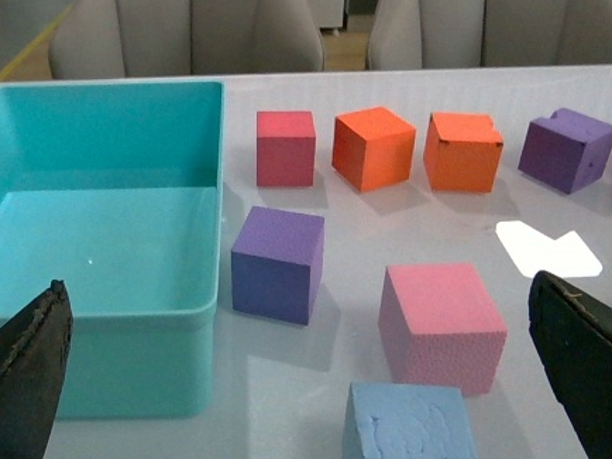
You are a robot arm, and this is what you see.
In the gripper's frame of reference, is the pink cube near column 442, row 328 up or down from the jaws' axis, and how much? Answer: The up/down offset of the pink cube near column 442, row 328 from the tool axis, in the gripper frame, is 18.4 centimetres down.
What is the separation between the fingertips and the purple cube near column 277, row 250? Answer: The straight-line distance between the gripper tips and the purple cube near column 277, row 250 is 30.2 centimetres.
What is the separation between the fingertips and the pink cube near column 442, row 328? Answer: The straight-line distance between the gripper tips and the pink cube near column 442, row 328 is 27.1 centimetres.
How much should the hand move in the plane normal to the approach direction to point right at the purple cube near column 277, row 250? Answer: To center the purple cube near column 277, row 250 on the tool axis, the gripper moves 2.2 centimetres right and 18.7 centimetres down.
